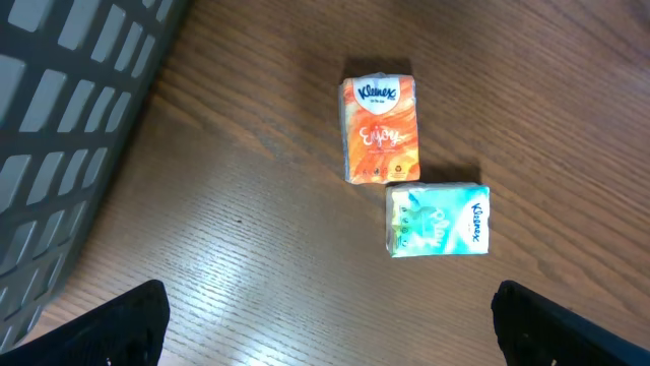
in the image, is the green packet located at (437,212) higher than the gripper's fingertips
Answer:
Yes
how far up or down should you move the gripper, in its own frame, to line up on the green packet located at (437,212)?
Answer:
Down: 0.050 m
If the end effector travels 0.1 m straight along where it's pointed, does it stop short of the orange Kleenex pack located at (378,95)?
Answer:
Yes
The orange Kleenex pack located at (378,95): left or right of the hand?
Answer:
Right
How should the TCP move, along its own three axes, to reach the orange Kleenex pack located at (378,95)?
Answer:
Right: 0.036 m, then up: 0.027 m, then forward: 0.162 m
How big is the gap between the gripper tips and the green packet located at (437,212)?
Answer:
~0.162 m
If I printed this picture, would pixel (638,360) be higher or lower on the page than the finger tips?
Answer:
Lower
